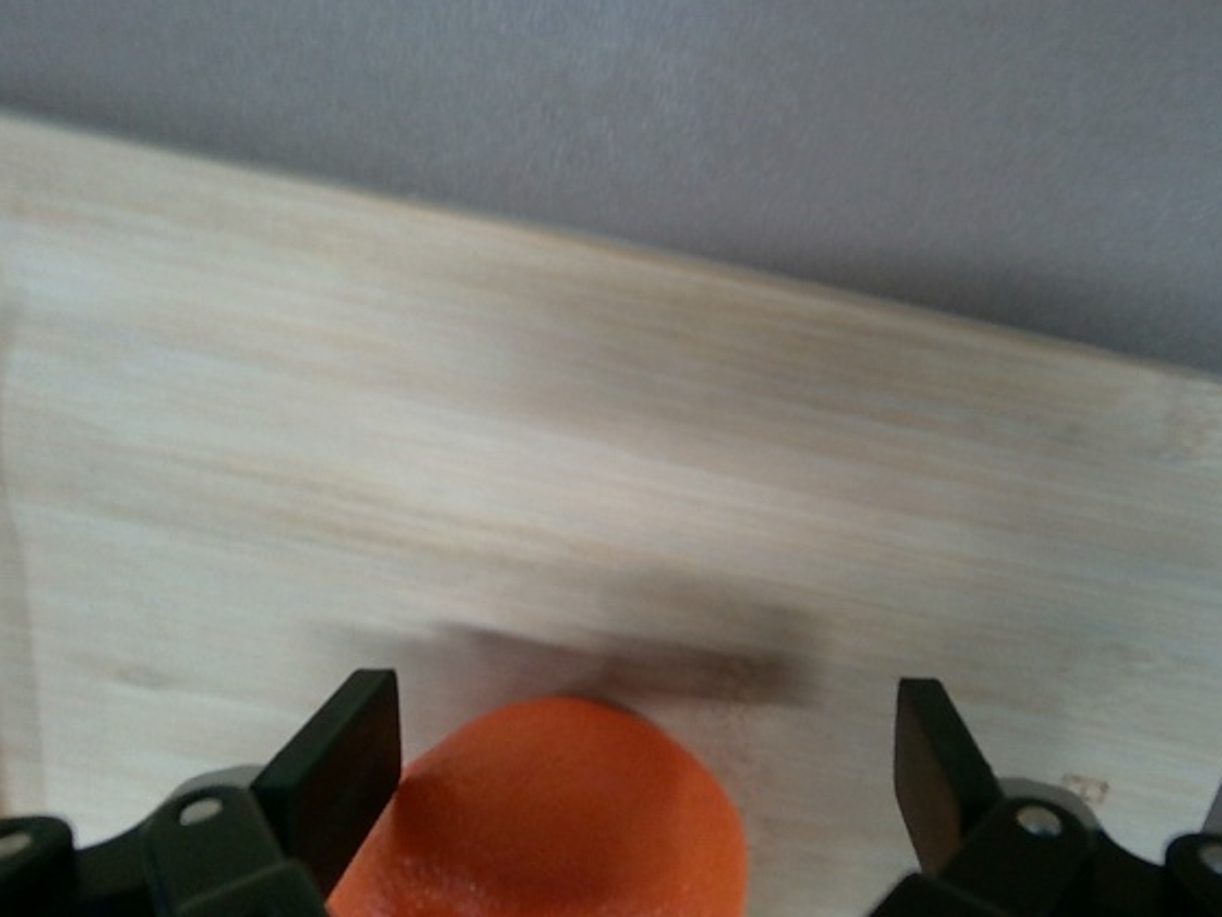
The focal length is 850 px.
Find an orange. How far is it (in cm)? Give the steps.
Pixel: (556, 807)
Endpoints: (388, 807), (732, 807)
Apparent span = 732 - 388 = 344 px
Real span ≈ 6.2 cm
Depth = focal length × real span / apparent span = 850 × 6.2 / 344 = 15.3 cm
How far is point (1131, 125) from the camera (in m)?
0.15
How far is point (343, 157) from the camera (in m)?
0.16
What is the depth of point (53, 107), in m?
0.16
